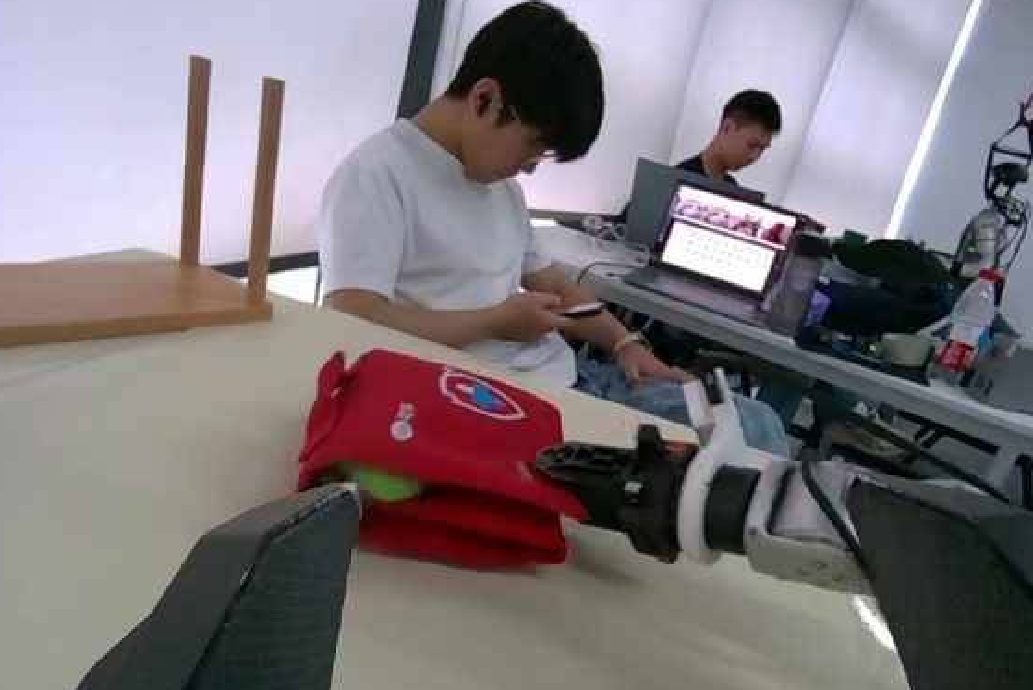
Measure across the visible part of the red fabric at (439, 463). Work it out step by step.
Real size ≈ 14.8 cm
Opposite edges: (307, 433), (570, 494)
Size in pixels = √((570 - 307)² + (494 - 433)²) = 270 px
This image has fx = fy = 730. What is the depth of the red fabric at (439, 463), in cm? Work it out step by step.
Depth = focal length × real size / size in pixels = 730 × 14.8 / 270 = 40.0 cm
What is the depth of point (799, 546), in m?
0.345
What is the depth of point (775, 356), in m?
1.239
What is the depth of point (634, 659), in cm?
35.3
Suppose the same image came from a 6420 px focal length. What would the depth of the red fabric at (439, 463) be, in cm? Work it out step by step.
Depth = focal length × real size / size in pixels = 6420 × 14.8 / 270 = 351.9 cm
